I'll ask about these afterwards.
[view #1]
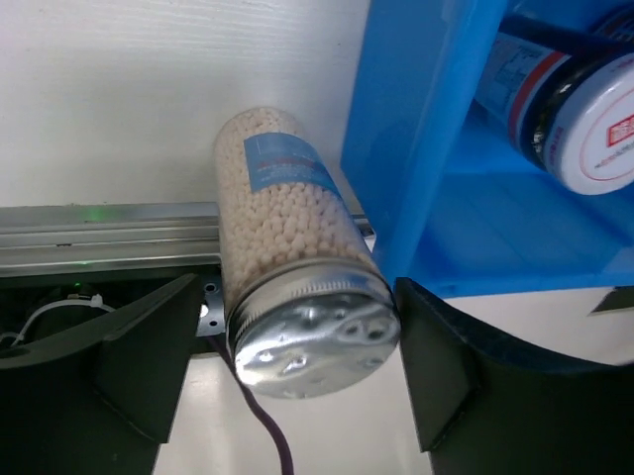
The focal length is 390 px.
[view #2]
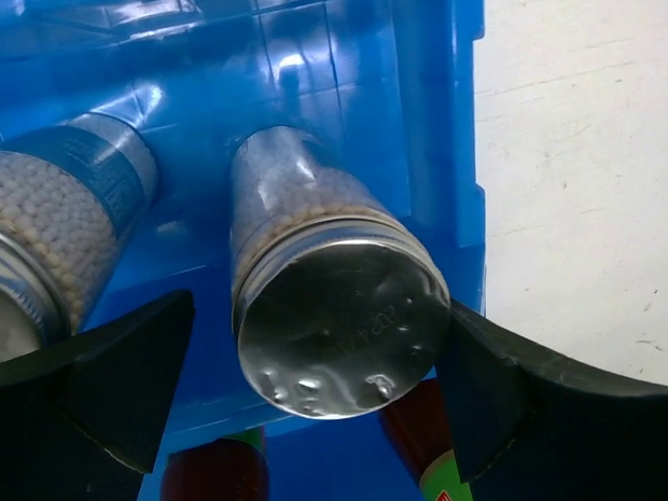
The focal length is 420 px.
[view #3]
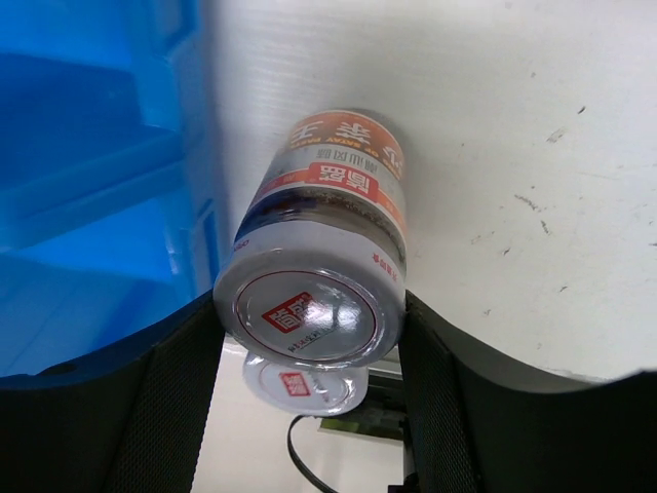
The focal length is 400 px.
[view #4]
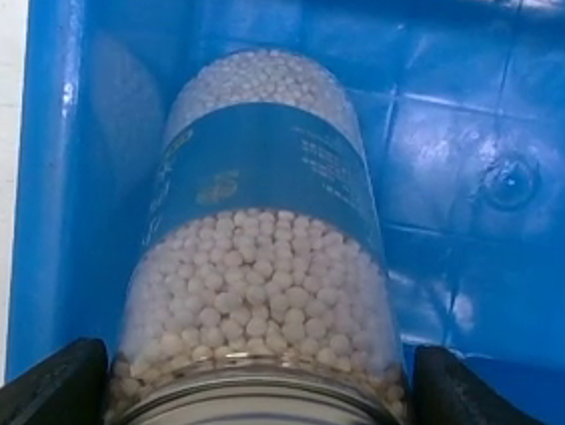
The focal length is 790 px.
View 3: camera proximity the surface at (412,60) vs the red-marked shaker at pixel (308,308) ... The red-marked shaker at pixel (308,308)
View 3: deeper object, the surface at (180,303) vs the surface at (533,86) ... The surface at (180,303)
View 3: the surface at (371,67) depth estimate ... 7.3 inches
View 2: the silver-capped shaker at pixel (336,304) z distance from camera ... 4.2 inches
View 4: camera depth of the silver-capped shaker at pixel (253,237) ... 5.7 inches
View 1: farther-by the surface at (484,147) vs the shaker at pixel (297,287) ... 6.2 inches
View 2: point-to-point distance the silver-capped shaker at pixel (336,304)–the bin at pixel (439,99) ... 5.4 inches
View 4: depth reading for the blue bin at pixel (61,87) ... 6.3 inches
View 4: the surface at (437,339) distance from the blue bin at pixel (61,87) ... 6.5 inches
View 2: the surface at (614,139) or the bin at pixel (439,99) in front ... The bin at pixel (439,99)
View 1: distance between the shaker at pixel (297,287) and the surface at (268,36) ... 5.9 inches
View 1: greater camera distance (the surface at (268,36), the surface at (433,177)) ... The surface at (268,36)
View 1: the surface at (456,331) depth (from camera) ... 3.5 inches
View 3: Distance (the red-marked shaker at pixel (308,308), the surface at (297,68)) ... 4.9 inches
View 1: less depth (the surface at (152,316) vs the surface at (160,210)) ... The surface at (152,316)
